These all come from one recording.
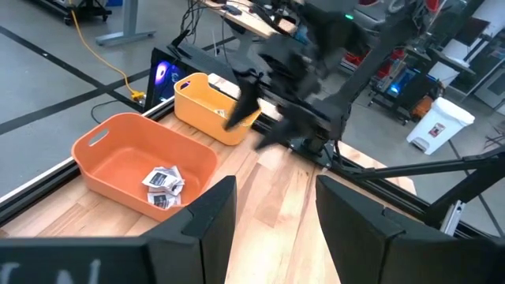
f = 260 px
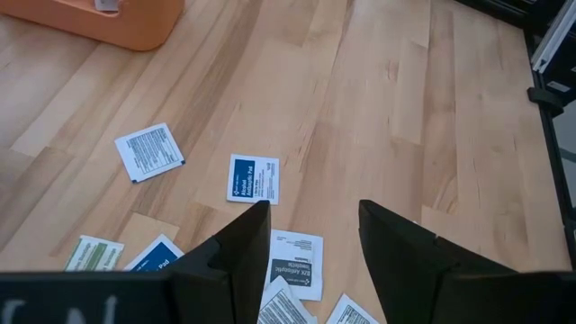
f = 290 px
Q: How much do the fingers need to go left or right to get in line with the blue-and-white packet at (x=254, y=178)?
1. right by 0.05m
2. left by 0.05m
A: 2.
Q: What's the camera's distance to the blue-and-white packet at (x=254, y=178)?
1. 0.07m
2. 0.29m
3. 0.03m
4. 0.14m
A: 2.
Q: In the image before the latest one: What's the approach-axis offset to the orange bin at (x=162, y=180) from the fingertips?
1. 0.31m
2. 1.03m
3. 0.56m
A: 1.
